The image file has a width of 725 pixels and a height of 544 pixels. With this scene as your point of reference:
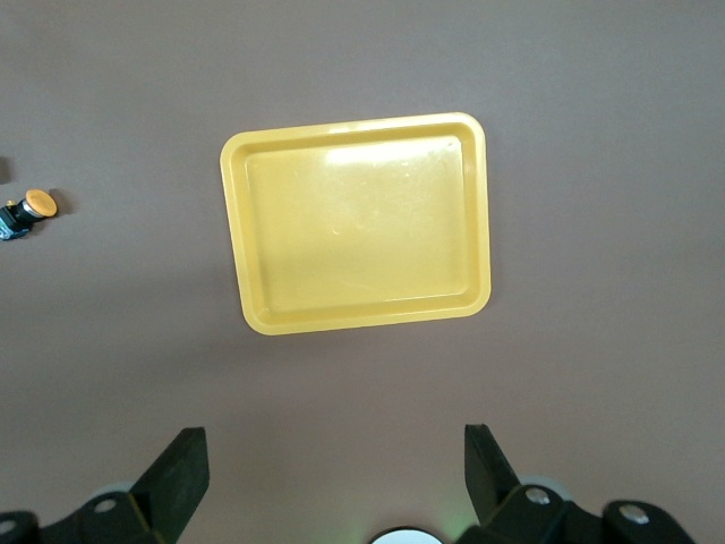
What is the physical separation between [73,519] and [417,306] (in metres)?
0.52

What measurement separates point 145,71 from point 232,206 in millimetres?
201

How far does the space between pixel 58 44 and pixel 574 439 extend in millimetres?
885

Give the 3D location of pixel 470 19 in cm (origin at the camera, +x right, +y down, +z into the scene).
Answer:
(13.1, -31.6, 54.1)

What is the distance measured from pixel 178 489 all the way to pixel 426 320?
51.1 centimetres

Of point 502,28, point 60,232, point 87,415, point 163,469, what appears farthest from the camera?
point 87,415

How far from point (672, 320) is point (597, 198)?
21.2 cm

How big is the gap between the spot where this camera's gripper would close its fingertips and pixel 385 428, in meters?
0.51

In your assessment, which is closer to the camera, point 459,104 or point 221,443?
point 459,104

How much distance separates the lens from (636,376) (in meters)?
0.64

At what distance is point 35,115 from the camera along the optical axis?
55.7 centimetres

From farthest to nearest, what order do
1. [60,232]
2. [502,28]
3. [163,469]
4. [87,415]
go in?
1. [87,415]
2. [60,232]
3. [502,28]
4. [163,469]

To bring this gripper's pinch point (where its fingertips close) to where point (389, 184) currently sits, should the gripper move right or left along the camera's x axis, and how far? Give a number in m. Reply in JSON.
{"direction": "right", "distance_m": 0.042}

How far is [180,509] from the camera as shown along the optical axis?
128mm

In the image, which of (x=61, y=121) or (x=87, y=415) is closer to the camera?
(x=61, y=121)

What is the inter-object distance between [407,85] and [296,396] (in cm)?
45.1

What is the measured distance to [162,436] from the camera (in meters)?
0.64

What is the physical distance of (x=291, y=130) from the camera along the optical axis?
54.3cm

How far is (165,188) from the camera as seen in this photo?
1.893ft

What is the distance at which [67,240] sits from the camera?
58.9 centimetres

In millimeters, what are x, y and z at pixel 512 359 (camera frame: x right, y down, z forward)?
(212, 124, 629)

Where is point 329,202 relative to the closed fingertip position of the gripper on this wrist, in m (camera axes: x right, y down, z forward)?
(-0.037, -0.155, 0.420)

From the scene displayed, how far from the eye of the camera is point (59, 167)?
57.0 centimetres

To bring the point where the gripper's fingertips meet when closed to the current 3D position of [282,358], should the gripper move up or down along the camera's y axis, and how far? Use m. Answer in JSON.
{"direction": "down", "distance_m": 0.061}

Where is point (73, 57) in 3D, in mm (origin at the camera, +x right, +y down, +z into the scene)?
(-366, -271, 544)

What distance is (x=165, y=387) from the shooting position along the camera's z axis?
24.78 inches

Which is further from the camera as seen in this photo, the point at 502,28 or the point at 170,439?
the point at 170,439
